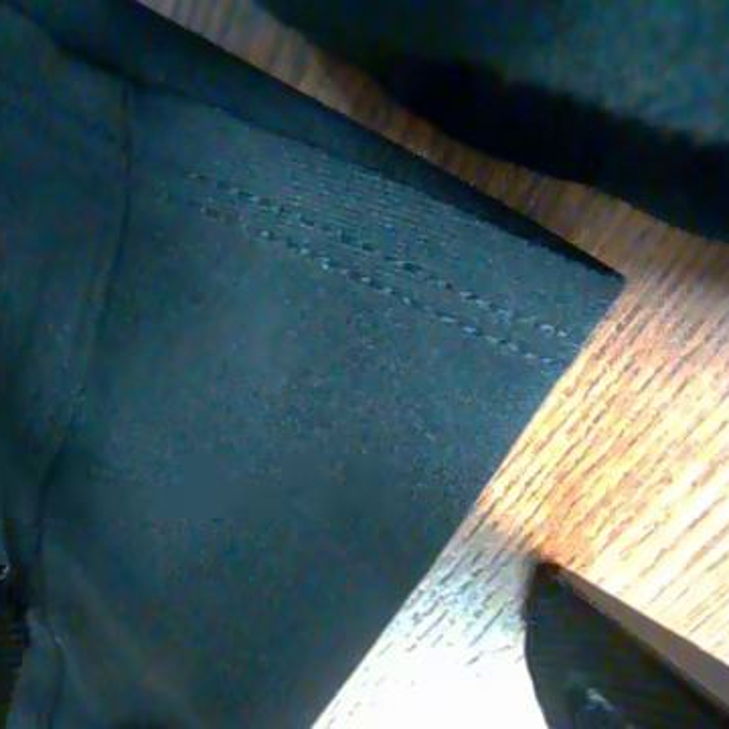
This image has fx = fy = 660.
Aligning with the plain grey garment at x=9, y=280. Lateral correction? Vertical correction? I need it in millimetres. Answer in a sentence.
You point straight at the plain grey garment at x=9, y=280 after moving 37 mm to the left and 44 mm up.
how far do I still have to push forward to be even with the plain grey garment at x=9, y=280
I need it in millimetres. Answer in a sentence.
Along the gripper's pointing direction, the plain grey garment at x=9, y=280 lies ahead of the fingertips by 15 mm.
